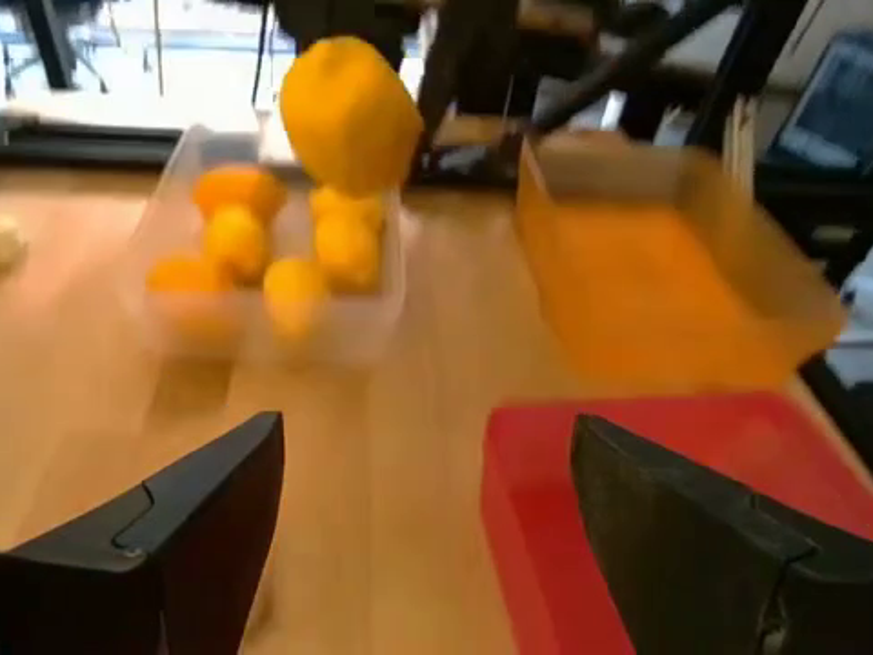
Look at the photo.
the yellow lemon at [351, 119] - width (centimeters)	4
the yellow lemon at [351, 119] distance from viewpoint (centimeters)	20
